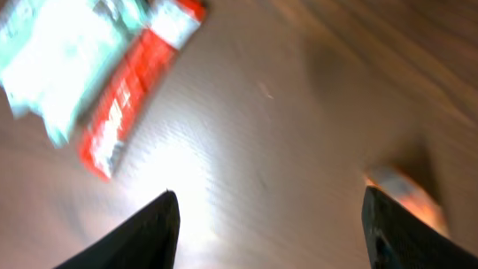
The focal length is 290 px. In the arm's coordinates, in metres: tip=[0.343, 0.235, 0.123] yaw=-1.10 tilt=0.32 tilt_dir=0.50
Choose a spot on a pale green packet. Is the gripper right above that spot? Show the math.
Pale green packet: pixel (70, 20)
Going straight down, the gripper lands at: (267, 134)
Offset right in the picture: about -0.134 m
Offset up in the picture: about 0.082 m
Picture right, in the arm's axes = (cos(yaw), sin(yaw)) = (cos(-1.10), sin(-1.10)) = (0.454, -0.891)
Picture up, in the arm's axes = (-sin(yaw), cos(yaw)) = (0.891, 0.454)
Move = offset right * picture right + offset up * picture up = -0.134 * (0.454, -0.891) + 0.082 * (0.891, 0.454) = (0.012, 0.157) m
New position = tip + move = (0.343, 0.235) + (0.012, 0.157) = (0.355, 0.392) m
Length of the move = sqrt(0.012^2 + 0.157^2) = 0.157 m
Lined up (within 0.02 m)? 0.157 >= 0.02, so no
